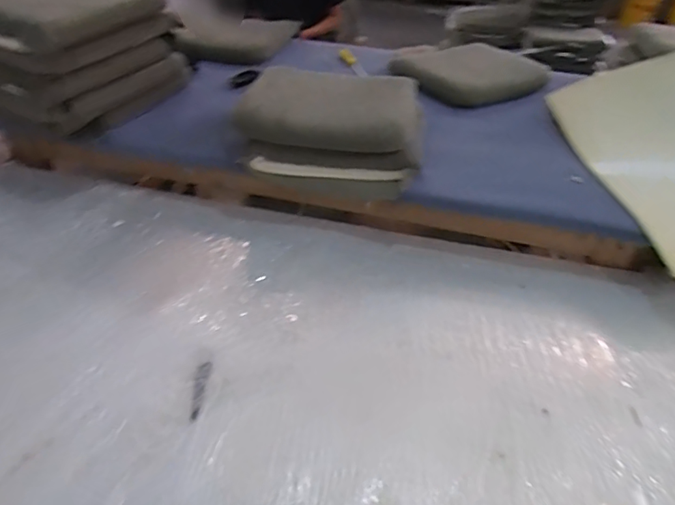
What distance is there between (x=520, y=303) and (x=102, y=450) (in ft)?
2.844

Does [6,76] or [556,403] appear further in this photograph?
[6,76]

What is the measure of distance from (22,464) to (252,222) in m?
0.736

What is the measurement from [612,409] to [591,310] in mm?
251

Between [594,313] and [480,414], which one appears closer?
[480,414]

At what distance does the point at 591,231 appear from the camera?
117.3cm

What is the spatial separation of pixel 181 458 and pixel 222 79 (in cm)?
124.5

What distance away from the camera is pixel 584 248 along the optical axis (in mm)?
1202

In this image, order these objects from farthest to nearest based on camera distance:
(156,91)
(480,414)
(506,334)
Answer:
1. (156,91)
2. (506,334)
3. (480,414)

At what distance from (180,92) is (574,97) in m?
1.193

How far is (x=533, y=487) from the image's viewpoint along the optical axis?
0.784m

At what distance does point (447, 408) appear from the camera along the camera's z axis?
2.945 ft

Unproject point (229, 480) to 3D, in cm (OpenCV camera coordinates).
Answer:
(-17.3, 36.4, 78.6)

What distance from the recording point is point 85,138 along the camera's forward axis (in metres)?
1.297

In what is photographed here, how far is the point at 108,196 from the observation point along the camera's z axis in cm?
134.7

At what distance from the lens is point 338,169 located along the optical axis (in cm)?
121.4

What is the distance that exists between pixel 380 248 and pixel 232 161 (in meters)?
0.447

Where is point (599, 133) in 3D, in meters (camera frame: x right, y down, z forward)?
(0.729, -0.331, 1.372)

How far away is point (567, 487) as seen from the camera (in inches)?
30.88

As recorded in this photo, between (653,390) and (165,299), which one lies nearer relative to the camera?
(653,390)

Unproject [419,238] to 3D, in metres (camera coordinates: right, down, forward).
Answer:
(0.216, -0.037, 1.295)

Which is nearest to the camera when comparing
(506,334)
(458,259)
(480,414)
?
(480,414)

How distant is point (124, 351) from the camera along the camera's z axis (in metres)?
0.966
